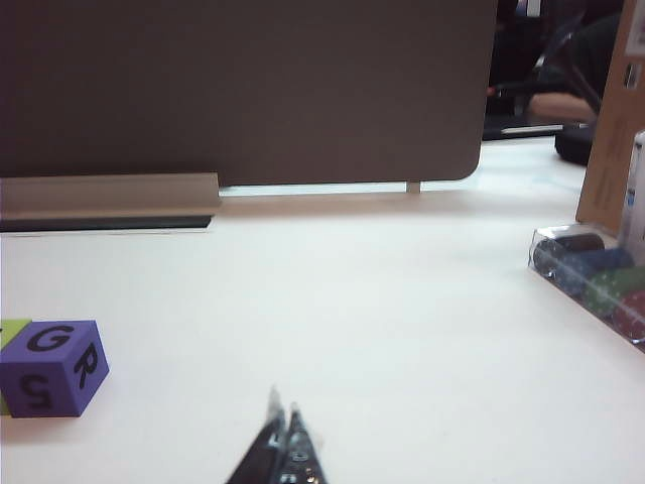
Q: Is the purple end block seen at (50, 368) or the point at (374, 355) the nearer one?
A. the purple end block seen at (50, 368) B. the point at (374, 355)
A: A
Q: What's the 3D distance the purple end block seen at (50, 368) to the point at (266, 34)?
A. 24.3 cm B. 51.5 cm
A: B
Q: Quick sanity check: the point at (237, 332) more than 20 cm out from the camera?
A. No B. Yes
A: B
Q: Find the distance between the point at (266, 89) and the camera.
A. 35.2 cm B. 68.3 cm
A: B
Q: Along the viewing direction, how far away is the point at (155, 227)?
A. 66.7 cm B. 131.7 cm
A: A
